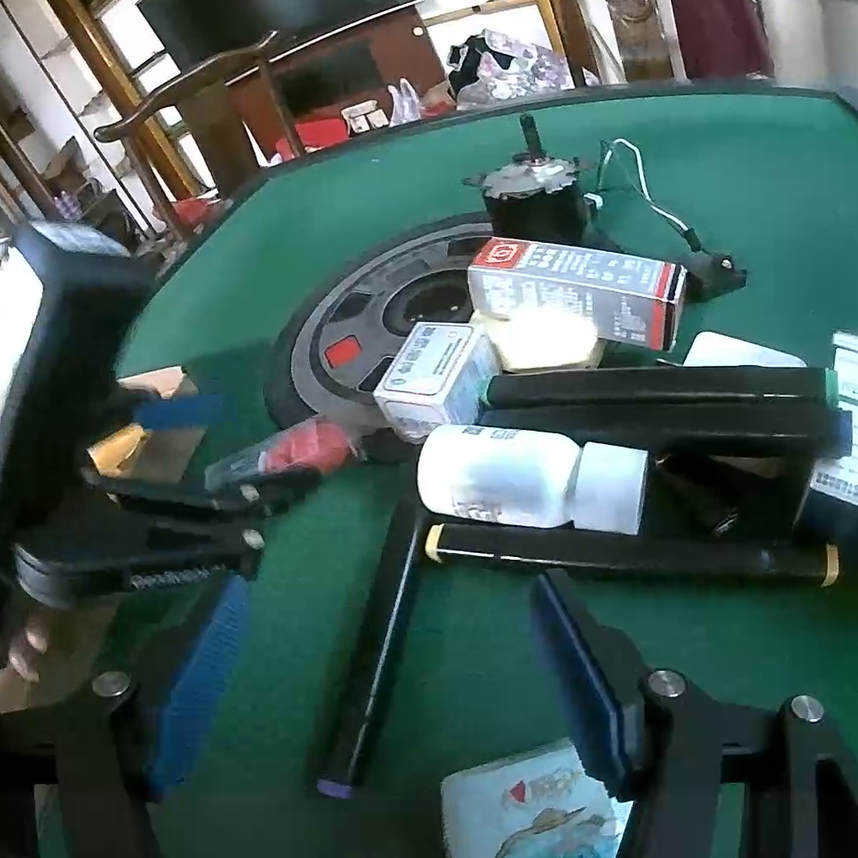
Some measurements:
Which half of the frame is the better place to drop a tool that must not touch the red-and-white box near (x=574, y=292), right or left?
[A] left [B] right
A
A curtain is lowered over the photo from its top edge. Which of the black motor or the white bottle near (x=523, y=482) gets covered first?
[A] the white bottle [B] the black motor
B
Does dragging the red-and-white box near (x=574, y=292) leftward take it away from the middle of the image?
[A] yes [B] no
B
